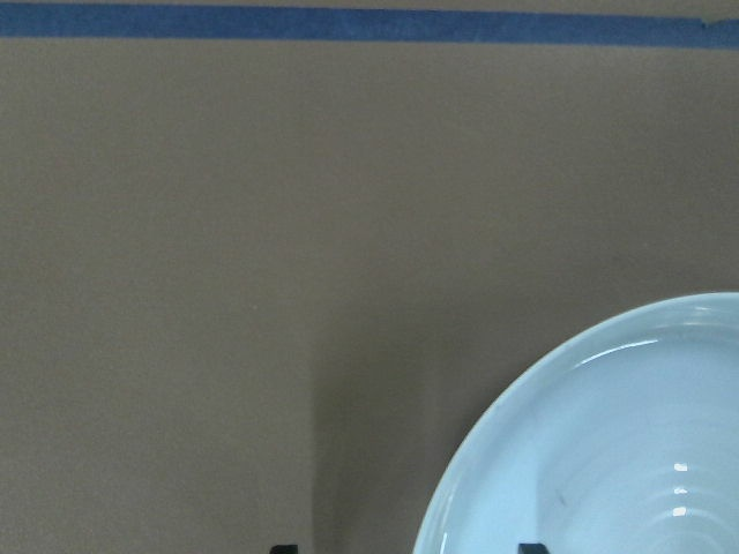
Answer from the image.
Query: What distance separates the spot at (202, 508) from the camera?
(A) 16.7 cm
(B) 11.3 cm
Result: (A) 16.7 cm
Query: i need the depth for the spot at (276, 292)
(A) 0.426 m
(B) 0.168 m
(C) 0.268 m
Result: (B) 0.168 m
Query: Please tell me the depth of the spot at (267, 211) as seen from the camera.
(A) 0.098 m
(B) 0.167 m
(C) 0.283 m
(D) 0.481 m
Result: (B) 0.167 m
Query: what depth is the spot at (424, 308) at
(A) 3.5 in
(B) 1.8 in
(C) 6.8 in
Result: (C) 6.8 in
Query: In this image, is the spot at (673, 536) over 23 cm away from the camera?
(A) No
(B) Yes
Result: (A) No
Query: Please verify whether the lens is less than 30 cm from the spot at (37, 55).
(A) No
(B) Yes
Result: (B) Yes
